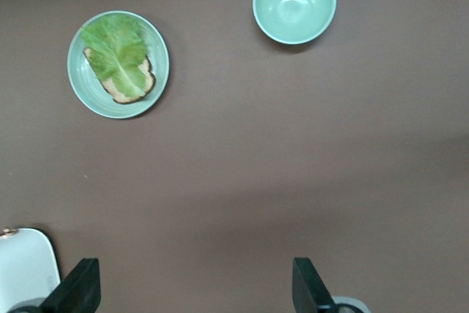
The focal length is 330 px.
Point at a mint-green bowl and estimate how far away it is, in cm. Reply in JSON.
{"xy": [295, 1], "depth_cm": 57.7}
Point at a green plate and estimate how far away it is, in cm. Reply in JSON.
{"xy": [88, 88], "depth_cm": 63.5}
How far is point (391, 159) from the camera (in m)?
0.59
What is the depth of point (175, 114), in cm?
63.1
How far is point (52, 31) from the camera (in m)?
0.65
